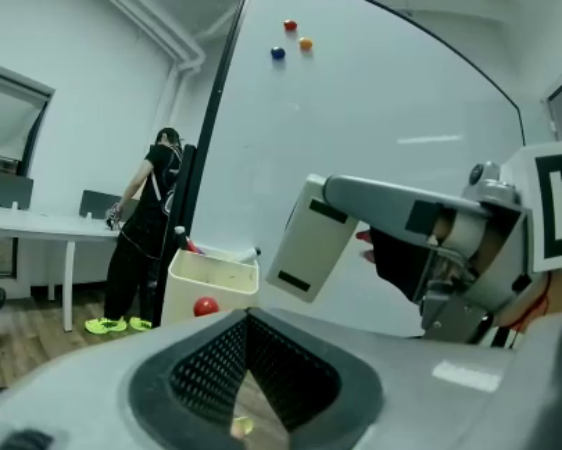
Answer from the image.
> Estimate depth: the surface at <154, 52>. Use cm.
162.4cm.
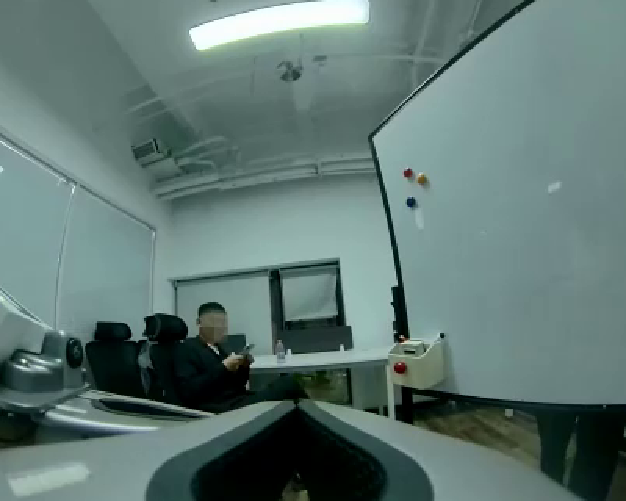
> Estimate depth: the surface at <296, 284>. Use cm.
280.0cm.
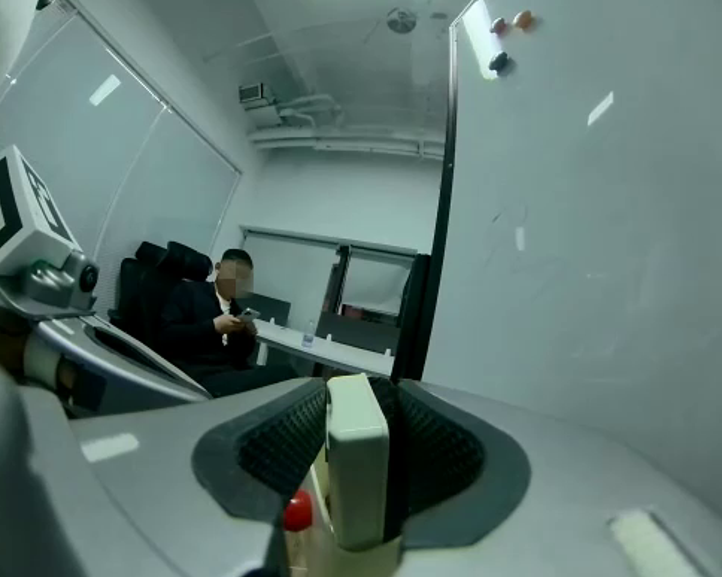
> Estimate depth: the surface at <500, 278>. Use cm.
15.3cm.
